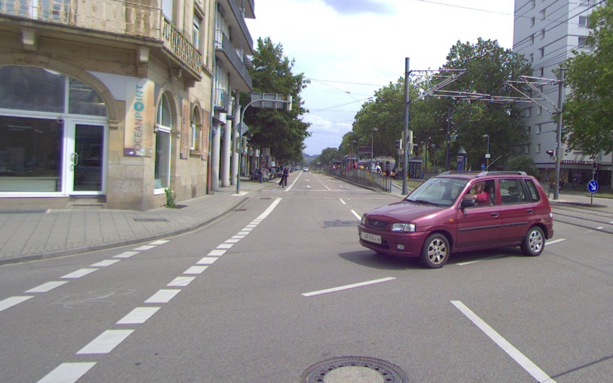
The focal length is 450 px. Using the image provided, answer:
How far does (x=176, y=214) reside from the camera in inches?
533

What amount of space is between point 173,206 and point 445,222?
10394 mm

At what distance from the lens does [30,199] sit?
12849 mm

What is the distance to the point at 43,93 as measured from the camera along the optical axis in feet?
42.7

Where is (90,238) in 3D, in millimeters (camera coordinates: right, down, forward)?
(-4005, 831, 9063)

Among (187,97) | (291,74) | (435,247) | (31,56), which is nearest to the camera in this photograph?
(435,247)

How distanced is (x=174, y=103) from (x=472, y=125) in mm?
55729

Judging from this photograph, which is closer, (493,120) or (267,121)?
(267,121)

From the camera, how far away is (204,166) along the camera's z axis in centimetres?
2228

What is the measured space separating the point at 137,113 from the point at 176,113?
11.0 ft

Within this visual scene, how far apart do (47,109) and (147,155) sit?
9.17ft

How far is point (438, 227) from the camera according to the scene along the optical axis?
7.05 metres

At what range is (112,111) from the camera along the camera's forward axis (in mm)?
13476

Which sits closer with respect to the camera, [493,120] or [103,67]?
[103,67]

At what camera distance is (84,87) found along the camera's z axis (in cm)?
1337

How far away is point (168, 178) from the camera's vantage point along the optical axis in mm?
17154

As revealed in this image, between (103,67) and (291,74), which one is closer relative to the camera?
(103,67)

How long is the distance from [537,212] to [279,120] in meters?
36.7

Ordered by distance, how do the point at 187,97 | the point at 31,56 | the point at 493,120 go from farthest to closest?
the point at 493,120 → the point at 187,97 → the point at 31,56

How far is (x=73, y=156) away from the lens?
43.8ft

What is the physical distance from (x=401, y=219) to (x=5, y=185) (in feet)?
36.0

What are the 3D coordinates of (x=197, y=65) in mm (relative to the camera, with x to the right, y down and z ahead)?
(-4196, -4736, 18000)

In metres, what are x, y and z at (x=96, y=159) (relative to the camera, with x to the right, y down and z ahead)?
(-5.96, -0.92, 13.72)
